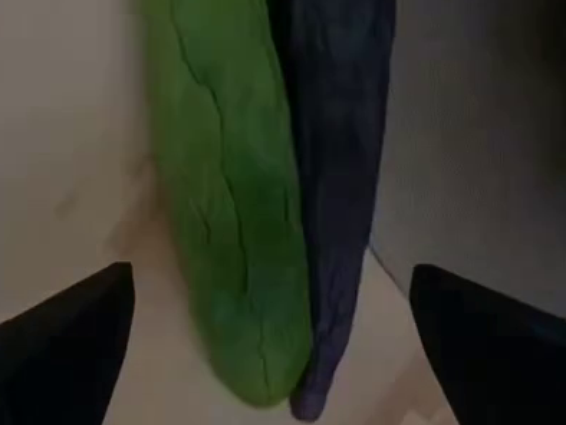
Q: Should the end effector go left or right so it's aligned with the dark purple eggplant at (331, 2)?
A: Right, no doubt.
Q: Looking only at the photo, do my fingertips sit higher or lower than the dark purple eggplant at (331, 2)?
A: The fingertips are lower in the photo.
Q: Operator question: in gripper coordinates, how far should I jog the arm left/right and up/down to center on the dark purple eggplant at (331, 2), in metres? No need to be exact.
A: Go 0.01 metres to the right and 0.06 metres up.
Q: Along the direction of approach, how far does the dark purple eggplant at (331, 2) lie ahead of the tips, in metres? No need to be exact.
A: Around 0.04 metres to go.
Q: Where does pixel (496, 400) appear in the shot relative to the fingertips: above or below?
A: In the shot, pixel (496, 400) is below the fingertips.
